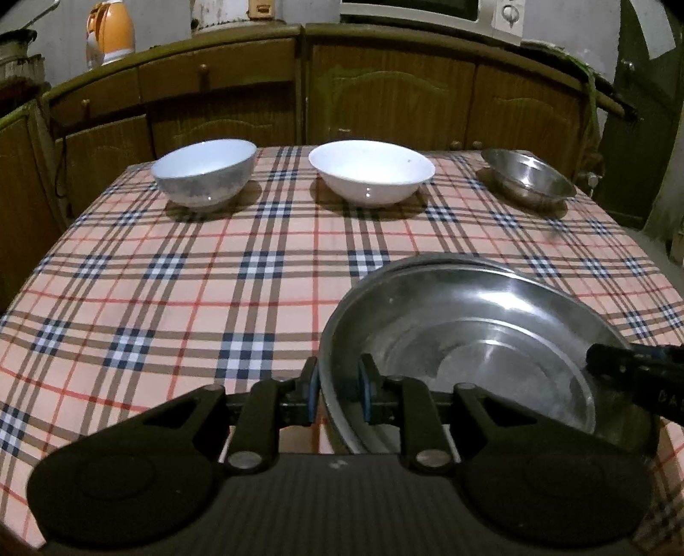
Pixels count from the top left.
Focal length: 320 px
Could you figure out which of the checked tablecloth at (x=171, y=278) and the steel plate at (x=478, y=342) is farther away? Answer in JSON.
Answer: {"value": "checked tablecloth"}
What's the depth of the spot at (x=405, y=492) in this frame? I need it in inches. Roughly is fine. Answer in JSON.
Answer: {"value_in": 2}
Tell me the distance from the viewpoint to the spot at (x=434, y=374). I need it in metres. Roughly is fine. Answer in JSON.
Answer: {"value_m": 0.19}
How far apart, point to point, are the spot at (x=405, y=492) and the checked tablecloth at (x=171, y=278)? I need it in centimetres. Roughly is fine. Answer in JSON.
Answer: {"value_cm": 29}
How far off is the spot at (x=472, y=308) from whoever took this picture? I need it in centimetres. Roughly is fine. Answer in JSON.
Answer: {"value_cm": 23}
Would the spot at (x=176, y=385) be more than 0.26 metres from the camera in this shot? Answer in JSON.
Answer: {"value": false}
